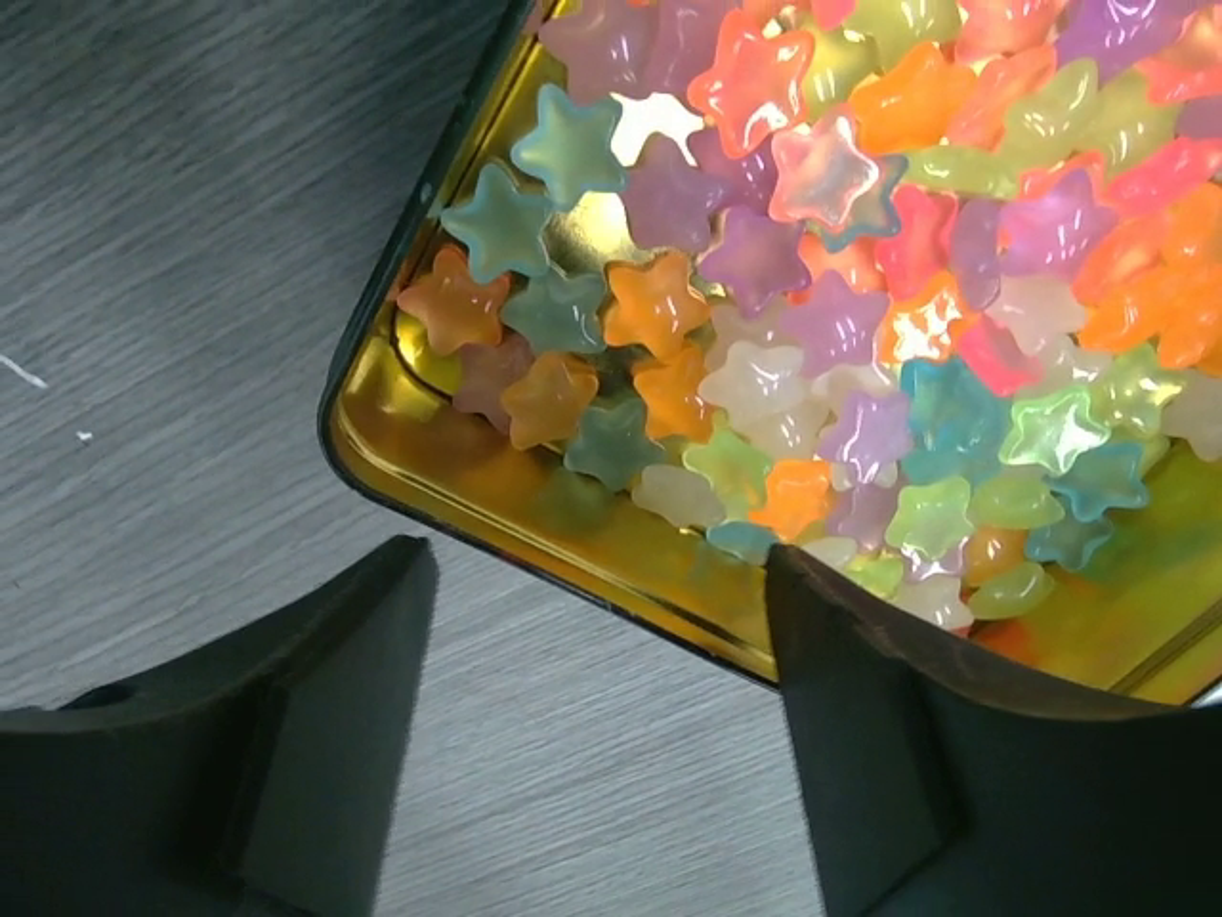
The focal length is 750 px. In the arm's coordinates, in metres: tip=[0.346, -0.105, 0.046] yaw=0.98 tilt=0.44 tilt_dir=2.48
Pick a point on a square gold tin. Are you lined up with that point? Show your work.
Square gold tin: at (1131, 625)
Spot straight below the gripper: (592, 479)
Offset right in the picture ~ 0.120 m
Offset up in the picture ~ -0.022 m
Picture right, in the arm's axes = (cos(yaw), sin(yaw)) = (cos(0.98), sin(0.98)) = (0.557, 0.830)
Picture up, in the arm's axes = (-sin(yaw), cos(yaw)) = (-0.830, 0.557)
Move = offset right * picture right + offset up * picture up = 0.120 * (0.557, 0.830) + (-0.022) * (-0.830, 0.557) = (0.085, 0.087) m
Target = tip + move = (0.346, -0.105) + (0.085, 0.087) = (0.431, -0.018) m
Distance to move = sqrt(0.085**2 + 0.087**2) = 0.122 m
Lined up (within 0.02 m)? 0.122 >= 0.02, so no
